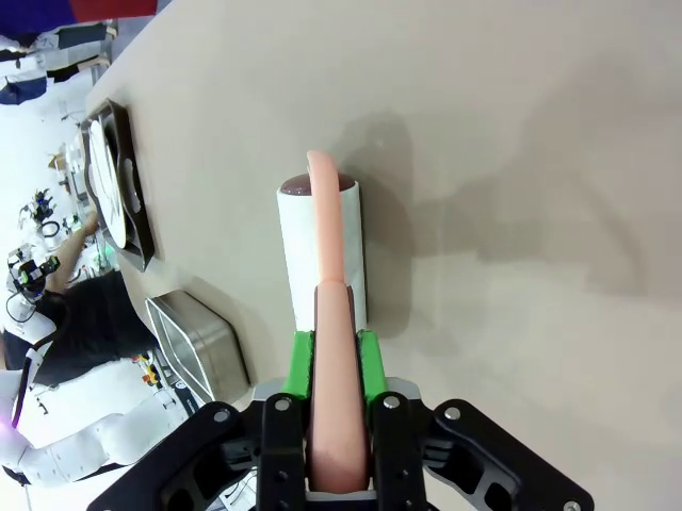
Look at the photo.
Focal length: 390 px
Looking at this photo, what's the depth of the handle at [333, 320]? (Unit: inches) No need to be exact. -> Roughly 6 inches.
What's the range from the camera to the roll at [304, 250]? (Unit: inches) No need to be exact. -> Around 7 inches.
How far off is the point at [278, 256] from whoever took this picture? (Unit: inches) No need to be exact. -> 12 inches, roughly.
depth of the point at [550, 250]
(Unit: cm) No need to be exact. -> The point at [550, 250] sits about 15 centimeters away.
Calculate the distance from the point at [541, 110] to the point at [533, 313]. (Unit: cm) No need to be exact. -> That's roughly 9 centimeters.
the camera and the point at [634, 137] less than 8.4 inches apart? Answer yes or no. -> Yes.
